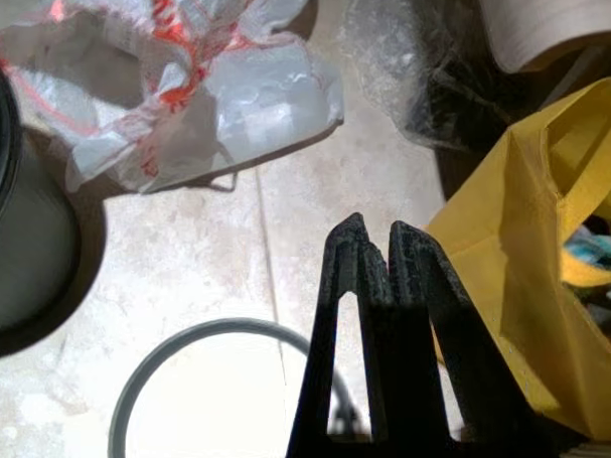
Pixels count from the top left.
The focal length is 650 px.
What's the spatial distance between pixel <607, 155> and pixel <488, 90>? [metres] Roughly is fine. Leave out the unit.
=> 0.31
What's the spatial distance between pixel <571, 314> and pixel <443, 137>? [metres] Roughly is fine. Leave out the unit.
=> 0.36
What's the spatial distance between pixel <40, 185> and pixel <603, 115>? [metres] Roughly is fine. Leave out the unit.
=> 0.45
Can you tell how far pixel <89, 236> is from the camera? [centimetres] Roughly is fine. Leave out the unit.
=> 74
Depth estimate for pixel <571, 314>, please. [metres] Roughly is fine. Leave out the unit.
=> 0.44
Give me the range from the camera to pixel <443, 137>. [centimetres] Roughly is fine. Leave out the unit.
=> 76
